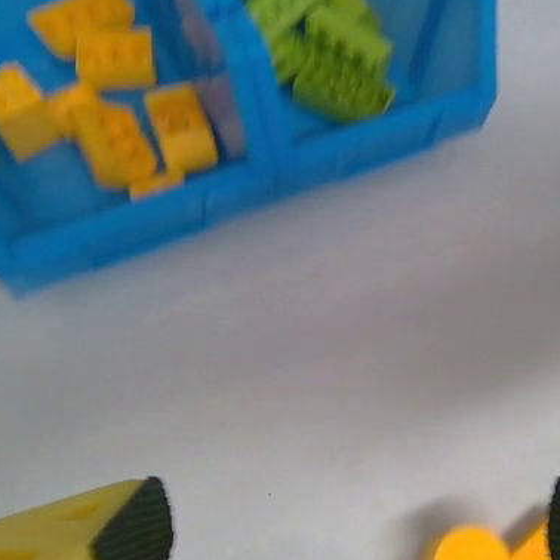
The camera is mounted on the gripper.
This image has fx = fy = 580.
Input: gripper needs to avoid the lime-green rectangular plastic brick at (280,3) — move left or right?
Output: right
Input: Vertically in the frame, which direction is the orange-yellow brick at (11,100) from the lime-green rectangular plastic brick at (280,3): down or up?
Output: down
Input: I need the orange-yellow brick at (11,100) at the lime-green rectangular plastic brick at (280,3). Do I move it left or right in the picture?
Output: right
